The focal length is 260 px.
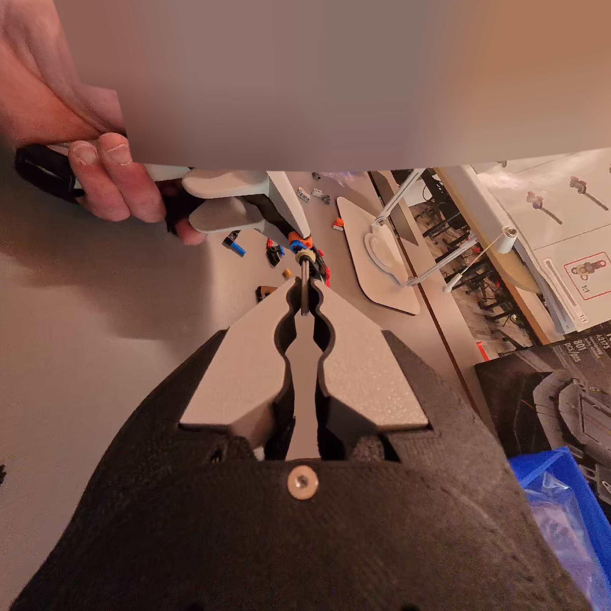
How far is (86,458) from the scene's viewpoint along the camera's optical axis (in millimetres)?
133

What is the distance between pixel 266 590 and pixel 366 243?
0.445 meters

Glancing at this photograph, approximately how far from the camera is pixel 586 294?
0.908 feet

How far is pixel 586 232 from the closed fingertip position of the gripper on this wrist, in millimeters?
353

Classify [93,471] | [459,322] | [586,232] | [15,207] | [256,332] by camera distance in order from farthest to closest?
[459,322]
[586,232]
[15,207]
[93,471]
[256,332]

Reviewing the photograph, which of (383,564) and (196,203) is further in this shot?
(196,203)

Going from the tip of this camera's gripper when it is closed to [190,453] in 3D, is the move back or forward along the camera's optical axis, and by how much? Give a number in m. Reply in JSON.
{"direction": "back", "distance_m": 0.095}

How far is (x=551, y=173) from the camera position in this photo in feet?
1.032

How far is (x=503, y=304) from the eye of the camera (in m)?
3.849

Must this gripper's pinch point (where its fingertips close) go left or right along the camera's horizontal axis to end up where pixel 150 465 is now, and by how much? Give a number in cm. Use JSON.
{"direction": "left", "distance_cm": 3.4}

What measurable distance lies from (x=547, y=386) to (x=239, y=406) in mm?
547

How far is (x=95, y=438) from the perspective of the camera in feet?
0.454

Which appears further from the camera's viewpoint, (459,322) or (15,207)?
(459,322)

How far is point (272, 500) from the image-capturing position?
1.85 inches

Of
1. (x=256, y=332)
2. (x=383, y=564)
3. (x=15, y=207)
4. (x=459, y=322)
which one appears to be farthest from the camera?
(x=459, y=322)

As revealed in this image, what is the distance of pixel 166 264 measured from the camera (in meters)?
0.209

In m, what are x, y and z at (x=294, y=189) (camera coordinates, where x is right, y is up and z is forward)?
(-0.016, 0.179, 0.395)

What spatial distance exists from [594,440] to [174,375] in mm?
545

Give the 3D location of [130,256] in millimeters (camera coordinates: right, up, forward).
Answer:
(-132, 37, 194)

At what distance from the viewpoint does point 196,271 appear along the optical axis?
0.223 metres

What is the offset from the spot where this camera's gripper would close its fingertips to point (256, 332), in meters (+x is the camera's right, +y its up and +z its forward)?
(-0.018, -0.025, -0.060)

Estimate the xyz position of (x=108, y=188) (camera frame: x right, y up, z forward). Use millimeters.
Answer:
(-117, 69, 152)

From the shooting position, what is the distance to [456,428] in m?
0.063

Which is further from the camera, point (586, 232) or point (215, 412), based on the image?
point (586, 232)

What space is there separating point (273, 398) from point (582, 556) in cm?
40.0

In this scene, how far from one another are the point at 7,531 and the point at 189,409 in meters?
0.126

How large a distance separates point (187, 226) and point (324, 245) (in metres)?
0.231
